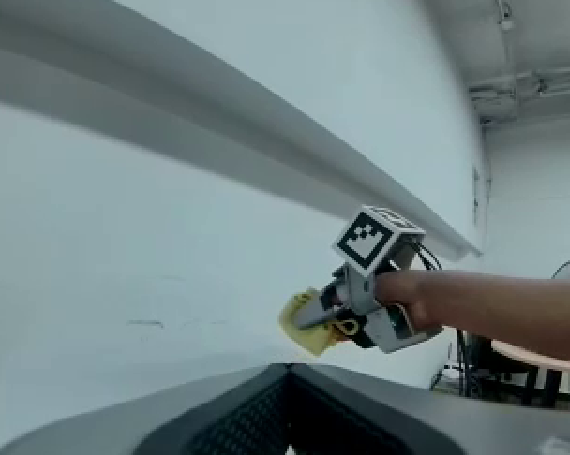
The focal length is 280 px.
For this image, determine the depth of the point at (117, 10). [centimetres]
33.7
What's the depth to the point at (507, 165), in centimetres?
301.6
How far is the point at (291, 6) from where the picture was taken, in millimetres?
590
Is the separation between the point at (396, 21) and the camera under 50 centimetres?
No.
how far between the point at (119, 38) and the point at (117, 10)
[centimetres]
7.5
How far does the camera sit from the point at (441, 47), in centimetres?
176.7
